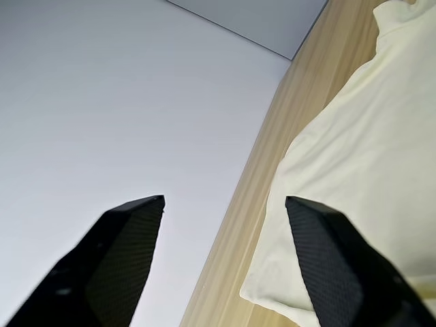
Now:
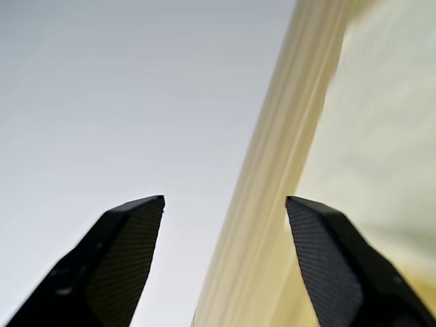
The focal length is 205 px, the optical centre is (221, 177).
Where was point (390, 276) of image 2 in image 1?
on the gripper
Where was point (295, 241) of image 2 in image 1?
on the gripper
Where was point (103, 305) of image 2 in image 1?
on the gripper
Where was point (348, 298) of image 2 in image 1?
on the gripper
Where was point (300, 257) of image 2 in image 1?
on the gripper
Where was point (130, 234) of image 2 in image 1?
on the gripper
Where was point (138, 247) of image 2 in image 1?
on the gripper
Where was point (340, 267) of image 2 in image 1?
on the gripper
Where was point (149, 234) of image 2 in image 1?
on the gripper
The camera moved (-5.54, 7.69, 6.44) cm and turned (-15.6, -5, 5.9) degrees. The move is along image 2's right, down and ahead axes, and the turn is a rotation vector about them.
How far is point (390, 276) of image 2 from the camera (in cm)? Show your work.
Match in image 1: it moves with the camera, so can't triangulate
Depth by eye ~ 5.0 cm
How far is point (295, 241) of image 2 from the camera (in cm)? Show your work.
Match in image 1: it moves with the camera, so can't triangulate
Depth by eye ~ 9.0 cm
